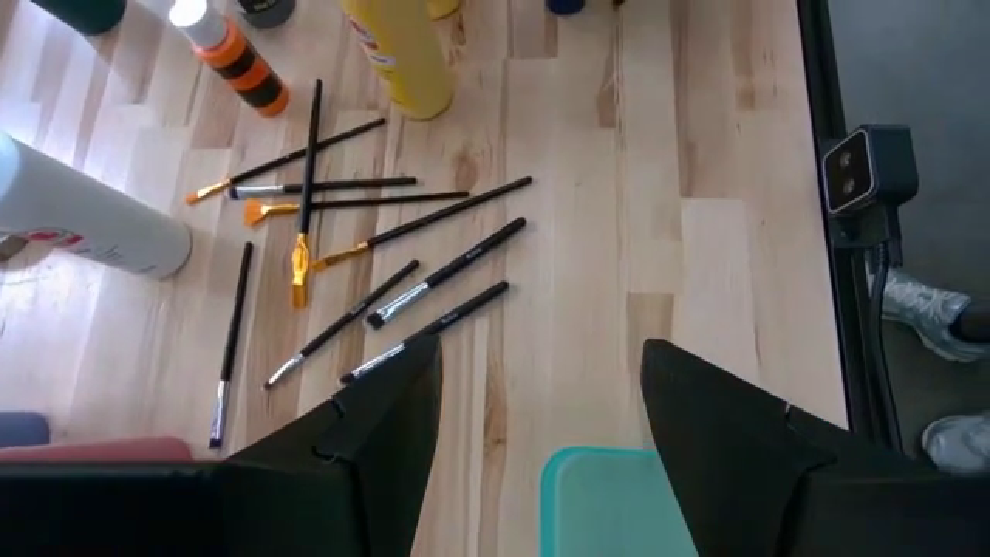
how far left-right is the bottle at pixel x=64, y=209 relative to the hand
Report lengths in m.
0.27 m left

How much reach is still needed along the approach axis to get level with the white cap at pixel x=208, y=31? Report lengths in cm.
27 cm

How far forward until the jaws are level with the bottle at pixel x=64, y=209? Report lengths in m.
0.19 m

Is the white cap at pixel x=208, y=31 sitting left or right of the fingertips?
left

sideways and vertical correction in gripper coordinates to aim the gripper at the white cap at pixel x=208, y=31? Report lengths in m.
0.20 m left, 0.10 m up

